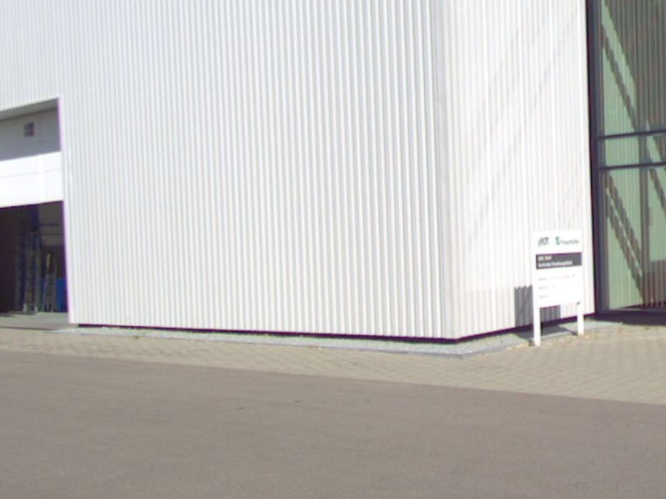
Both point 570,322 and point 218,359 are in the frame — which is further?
point 570,322

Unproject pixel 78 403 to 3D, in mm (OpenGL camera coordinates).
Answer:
(-2541, -1538, -9622)

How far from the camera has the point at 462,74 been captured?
11645 millimetres

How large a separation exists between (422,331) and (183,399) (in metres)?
3.60

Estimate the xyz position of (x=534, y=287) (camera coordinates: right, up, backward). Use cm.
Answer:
(299, -55, -1277)

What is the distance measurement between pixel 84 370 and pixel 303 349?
285cm

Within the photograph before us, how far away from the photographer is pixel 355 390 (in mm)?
9053

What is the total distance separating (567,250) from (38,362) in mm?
7702

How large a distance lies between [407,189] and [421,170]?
13.3 inches

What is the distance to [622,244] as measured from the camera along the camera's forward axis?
48.7 ft

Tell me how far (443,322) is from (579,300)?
211 centimetres

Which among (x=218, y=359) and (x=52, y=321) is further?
(x=52, y=321)

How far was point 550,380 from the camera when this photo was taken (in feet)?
28.6

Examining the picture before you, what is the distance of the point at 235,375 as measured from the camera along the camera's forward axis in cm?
1084

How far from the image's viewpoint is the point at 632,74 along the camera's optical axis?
50.7ft

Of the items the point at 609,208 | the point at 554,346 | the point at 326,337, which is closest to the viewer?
the point at 554,346

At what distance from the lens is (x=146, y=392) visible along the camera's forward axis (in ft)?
33.0

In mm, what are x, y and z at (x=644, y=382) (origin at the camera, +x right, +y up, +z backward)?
(3037, -1261, -8215)

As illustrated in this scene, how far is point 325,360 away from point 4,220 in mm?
17225

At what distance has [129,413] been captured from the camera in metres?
8.95

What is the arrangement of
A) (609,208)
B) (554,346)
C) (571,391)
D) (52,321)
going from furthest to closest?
(52,321) → (609,208) → (554,346) → (571,391)

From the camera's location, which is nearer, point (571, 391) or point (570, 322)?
point (571, 391)

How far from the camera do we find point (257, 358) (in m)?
12.1
